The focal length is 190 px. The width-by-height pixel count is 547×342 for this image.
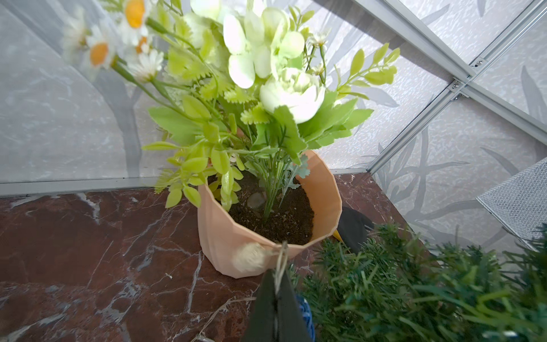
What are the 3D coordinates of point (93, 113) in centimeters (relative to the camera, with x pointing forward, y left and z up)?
(27.7, 26.0, 7.7)

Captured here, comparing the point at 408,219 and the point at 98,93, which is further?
the point at 408,219

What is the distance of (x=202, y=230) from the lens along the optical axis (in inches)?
10.62

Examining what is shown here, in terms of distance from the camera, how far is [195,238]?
1.120 feet

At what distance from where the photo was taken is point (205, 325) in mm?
272

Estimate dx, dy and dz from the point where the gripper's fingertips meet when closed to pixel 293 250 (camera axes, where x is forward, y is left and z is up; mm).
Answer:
(106, -22, -29)

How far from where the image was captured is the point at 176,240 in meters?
0.327

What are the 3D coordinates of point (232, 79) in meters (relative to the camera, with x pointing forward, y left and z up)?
(0.128, 0.027, 0.057)

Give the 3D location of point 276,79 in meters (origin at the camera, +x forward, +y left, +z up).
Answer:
(0.127, -0.003, 0.056)

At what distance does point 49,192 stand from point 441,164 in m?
0.967

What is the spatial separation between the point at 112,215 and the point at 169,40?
31.8cm

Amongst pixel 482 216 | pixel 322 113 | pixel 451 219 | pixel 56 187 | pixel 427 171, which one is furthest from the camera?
pixel 427 171

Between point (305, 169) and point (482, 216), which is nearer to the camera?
point (305, 169)

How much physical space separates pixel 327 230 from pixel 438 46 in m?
0.435

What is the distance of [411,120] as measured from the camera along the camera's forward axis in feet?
2.184

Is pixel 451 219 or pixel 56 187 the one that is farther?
pixel 451 219

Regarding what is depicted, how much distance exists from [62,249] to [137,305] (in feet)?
0.415

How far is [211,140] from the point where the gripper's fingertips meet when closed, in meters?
0.085

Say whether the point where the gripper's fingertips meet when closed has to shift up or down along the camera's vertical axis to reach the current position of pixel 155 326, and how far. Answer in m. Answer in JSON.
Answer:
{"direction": "down", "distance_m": 0.142}

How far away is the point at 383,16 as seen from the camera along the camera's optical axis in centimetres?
30.3

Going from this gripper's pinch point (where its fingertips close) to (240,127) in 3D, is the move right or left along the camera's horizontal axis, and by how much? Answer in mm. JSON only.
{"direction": "left", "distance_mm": 23}

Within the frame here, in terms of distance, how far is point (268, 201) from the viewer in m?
0.246

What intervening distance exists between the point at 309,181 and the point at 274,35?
0.801 ft

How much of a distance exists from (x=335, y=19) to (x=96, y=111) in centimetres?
39.2

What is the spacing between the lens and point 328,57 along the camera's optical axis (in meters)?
0.364

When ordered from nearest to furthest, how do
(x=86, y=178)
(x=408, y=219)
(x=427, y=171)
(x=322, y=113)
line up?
(x=322, y=113) → (x=86, y=178) → (x=427, y=171) → (x=408, y=219)

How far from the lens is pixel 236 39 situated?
0.121 metres
